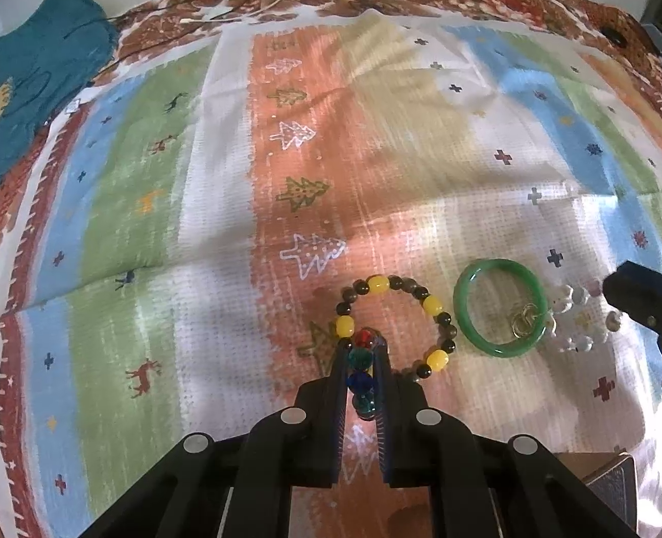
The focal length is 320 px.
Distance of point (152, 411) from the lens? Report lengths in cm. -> 17.7 cm.
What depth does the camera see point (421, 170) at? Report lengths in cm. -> 24.1 cm.
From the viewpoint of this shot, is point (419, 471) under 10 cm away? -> Yep.
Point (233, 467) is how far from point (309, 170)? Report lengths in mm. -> 235 mm.
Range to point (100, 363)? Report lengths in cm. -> 19.2 cm.
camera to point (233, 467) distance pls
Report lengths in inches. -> 2.5 in.
